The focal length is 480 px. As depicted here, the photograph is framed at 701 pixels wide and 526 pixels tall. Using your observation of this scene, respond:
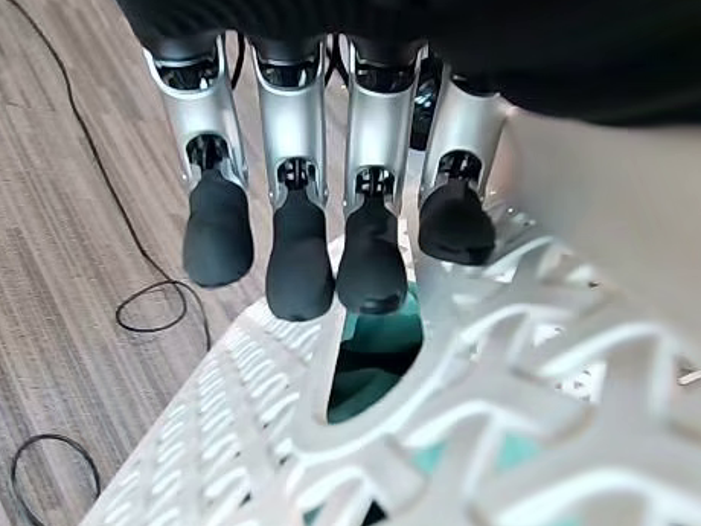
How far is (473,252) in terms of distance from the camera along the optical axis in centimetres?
11.5

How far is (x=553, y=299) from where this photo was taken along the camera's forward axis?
0.119m

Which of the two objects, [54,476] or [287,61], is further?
[54,476]

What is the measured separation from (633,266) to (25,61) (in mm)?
1234

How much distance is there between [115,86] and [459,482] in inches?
51.25

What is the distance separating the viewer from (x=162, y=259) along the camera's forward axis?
38.02 inches

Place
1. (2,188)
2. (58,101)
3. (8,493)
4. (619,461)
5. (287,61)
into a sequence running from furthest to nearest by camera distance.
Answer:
(58,101), (2,188), (8,493), (287,61), (619,461)

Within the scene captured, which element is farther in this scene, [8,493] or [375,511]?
[8,493]

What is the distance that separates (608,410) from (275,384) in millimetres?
114

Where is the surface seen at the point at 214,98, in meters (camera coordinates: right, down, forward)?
(-0.035, -0.041, 0.119)

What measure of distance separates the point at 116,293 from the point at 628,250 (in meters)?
0.895

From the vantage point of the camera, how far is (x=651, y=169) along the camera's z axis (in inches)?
3.54

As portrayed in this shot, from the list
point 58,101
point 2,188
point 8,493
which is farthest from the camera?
point 58,101

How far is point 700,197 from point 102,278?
36.38 inches

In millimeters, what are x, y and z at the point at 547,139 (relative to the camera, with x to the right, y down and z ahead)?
(46, -29, 112)

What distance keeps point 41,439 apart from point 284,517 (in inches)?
28.05

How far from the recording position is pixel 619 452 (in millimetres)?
88

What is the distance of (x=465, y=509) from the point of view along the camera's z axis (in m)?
0.092

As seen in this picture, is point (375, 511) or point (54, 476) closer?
point (375, 511)

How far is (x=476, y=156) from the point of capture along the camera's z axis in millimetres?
117

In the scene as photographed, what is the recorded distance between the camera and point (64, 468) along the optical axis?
2.165ft

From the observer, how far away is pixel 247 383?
0.634 feet

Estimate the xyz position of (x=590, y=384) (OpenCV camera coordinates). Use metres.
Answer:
(0.050, 0.026, 0.101)
